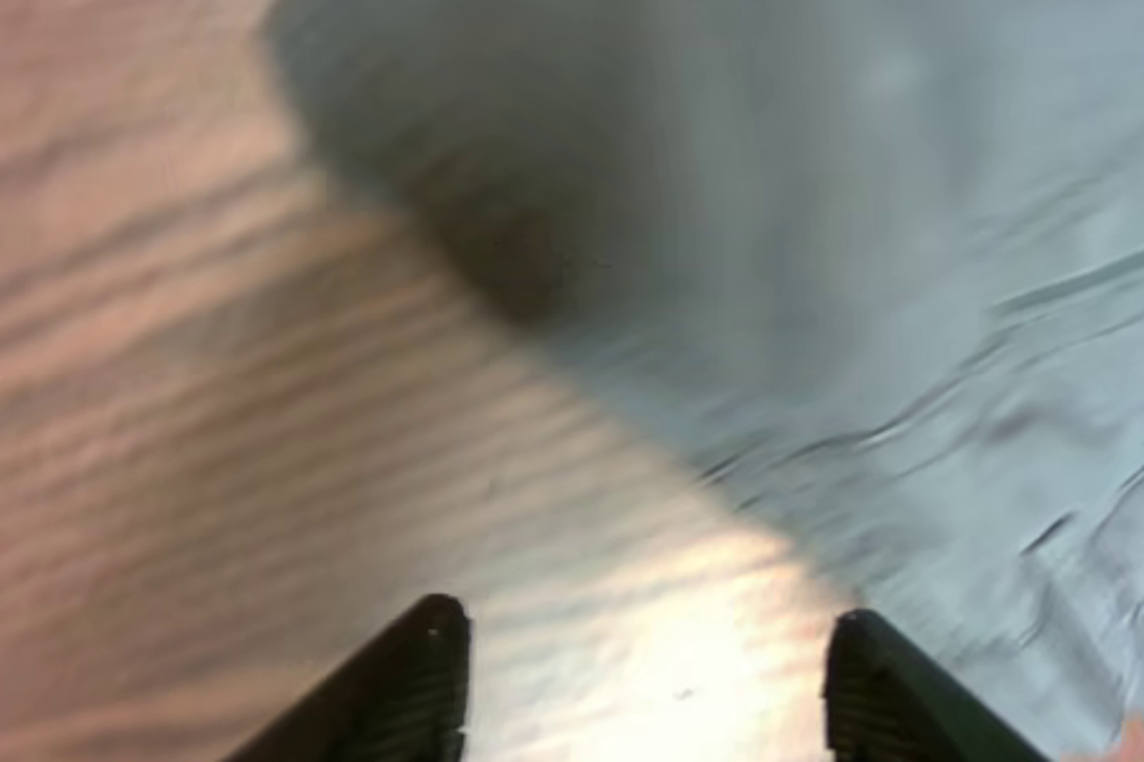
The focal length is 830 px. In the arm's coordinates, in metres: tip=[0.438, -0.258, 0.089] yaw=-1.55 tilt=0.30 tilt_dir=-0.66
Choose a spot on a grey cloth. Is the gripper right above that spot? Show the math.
Grey cloth: pixel (943, 177)
Where the gripper would land: (570, 407)
Gap right in the picture ≈ 0.083 m
Gap up in the picture ≈ 0.051 m
Picture right, in the arm's axes = (cos(yaw), sin(yaw)) = (cos(-1.55), sin(-1.55)) = (0.021, -1.000)
Picture up, in the arm's axes = (-sin(yaw), cos(yaw)) = (1.000, 0.021)
Move = gap right × picture right + gap up × picture up = 0.083 × (0.021, -1.000) + 0.051 × (1.000, 0.021) = (0.053, -0.082) m
Goal = tip + move = (0.438, -0.258) + (0.053, -0.082) = (0.491, -0.340) m
Distance to move = √(0.053² + (-0.082)²) = 0.098 m
Lined up (within 0.02 m)? 0.098 ≥ 0.02, so no
